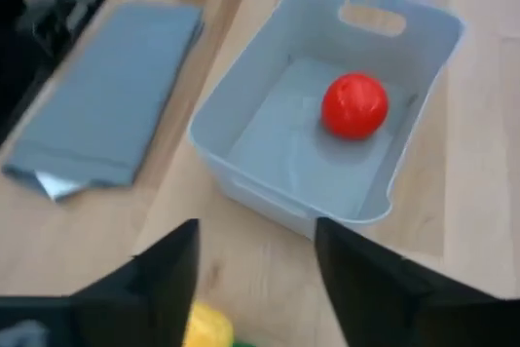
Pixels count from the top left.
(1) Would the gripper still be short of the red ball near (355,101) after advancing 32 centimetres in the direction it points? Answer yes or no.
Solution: no
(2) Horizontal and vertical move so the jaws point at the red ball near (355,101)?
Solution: right: 8.9 centimetres / up: 2.3 centimetres
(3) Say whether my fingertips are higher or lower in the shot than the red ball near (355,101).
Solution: lower
